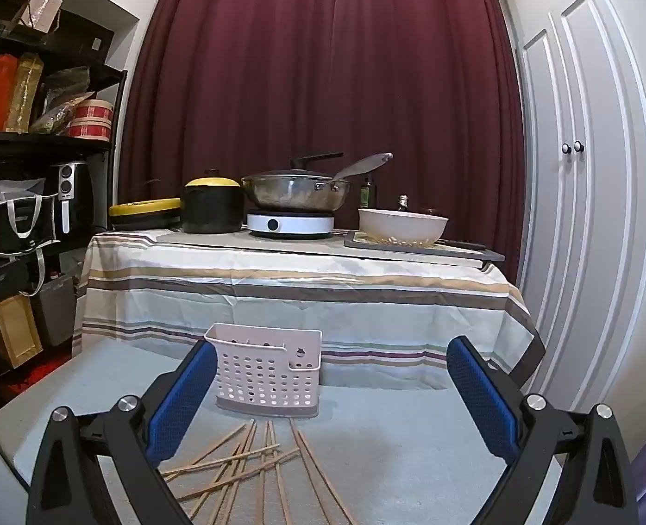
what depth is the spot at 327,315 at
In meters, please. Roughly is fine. About 0.60 m.
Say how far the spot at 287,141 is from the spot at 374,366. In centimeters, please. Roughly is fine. About 89 cm.
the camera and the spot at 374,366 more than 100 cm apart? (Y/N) N
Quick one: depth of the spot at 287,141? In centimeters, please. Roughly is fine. Roughly 106 cm.
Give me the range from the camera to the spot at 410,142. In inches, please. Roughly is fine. I'd estimate 39 in.
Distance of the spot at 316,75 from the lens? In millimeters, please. That's 960 mm.
